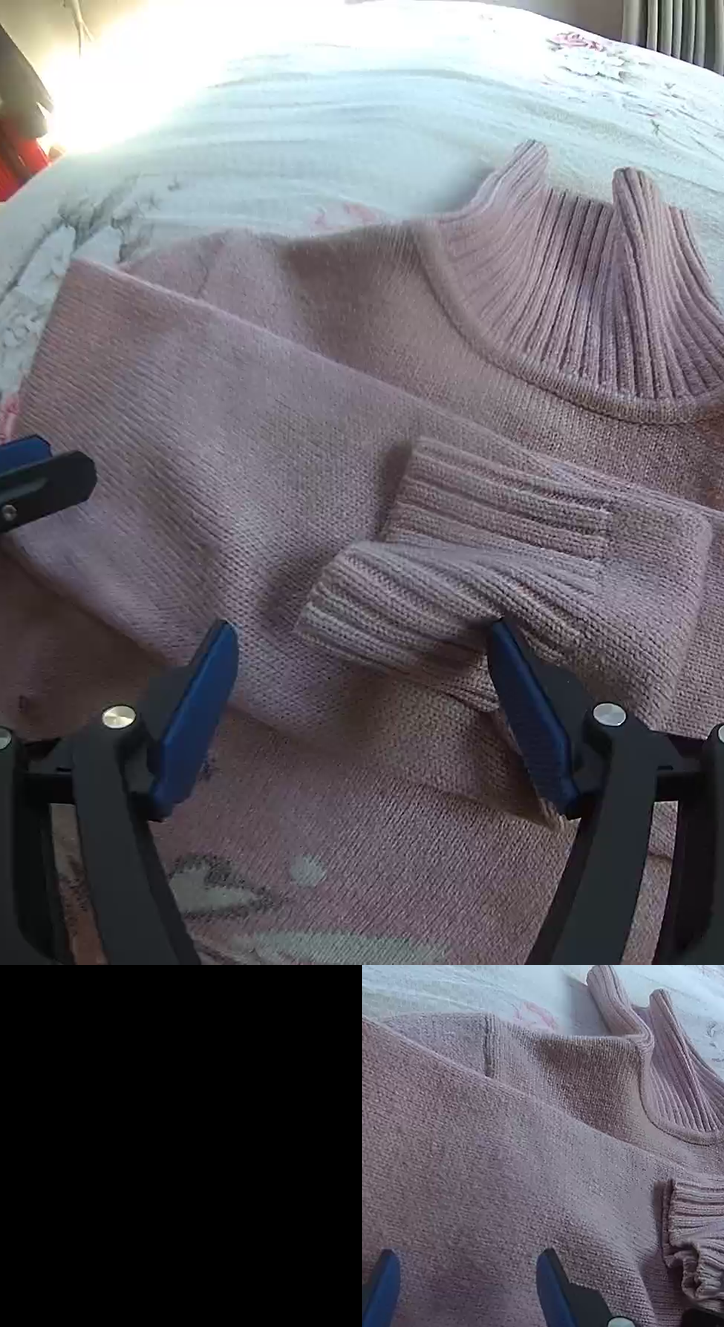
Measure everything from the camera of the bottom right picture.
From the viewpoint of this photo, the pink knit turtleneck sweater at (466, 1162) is 14 centimetres away.
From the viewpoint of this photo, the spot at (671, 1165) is 23 centimetres away.
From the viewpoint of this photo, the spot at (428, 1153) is 14 centimetres away.
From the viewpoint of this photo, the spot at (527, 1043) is 20 centimetres away.
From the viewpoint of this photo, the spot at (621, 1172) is 20 centimetres away.
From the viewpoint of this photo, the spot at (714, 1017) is 40 centimetres away.
